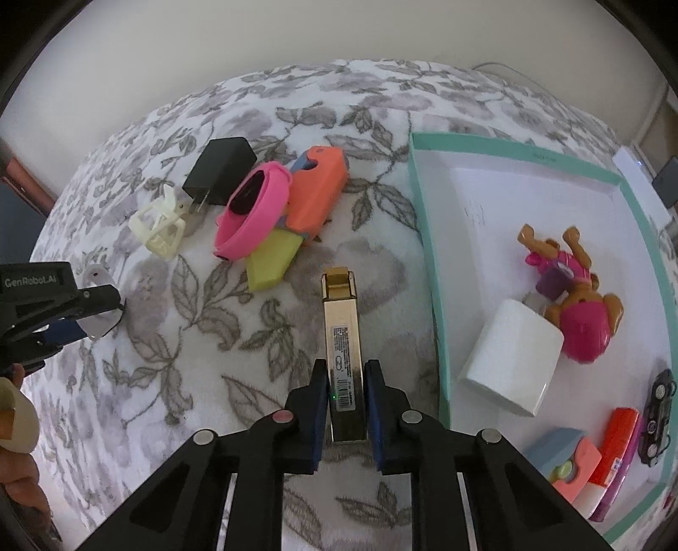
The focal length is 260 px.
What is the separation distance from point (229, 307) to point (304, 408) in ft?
0.293

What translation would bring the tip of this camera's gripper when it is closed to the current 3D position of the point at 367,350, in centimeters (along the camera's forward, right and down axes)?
(0.0, 1.1, -1.0)

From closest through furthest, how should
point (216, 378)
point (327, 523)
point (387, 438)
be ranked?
point (387, 438)
point (327, 523)
point (216, 378)

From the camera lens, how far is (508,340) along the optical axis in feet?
0.308

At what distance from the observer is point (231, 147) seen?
15.9 centimetres

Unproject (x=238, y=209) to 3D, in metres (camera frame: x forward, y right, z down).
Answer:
(0.158, -0.070, -0.060)

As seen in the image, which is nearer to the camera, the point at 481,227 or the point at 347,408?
the point at 347,408

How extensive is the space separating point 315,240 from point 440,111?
0.181 metres

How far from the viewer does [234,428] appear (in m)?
0.123

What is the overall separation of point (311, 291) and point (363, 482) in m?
0.106

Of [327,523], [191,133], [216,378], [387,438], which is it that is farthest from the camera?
[191,133]

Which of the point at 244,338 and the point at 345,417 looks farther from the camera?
the point at 244,338

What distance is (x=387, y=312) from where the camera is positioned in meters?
0.135

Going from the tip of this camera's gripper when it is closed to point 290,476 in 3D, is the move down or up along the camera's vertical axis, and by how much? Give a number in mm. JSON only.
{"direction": "down", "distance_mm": 56}

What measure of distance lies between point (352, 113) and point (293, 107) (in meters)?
0.072

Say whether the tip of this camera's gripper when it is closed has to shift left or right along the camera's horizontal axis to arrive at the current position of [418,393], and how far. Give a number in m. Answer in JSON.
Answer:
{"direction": "right", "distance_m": 0.036}

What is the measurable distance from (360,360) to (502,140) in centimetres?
17.2

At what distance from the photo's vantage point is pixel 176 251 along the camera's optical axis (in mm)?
169

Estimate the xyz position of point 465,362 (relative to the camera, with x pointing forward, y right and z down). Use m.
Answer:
(0.118, 0.061, 0.032)

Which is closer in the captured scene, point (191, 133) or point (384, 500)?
point (384, 500)

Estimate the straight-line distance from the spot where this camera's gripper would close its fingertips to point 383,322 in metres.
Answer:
0.031

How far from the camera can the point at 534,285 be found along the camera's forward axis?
126mm

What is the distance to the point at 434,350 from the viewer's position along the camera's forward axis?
0.125 metres

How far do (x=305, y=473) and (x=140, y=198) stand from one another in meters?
0.292

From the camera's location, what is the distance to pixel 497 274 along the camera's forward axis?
0.429 feet

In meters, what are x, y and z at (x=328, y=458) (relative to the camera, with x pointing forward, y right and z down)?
(0.113, -0.008, 0.080)

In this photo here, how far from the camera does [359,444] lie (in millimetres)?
114
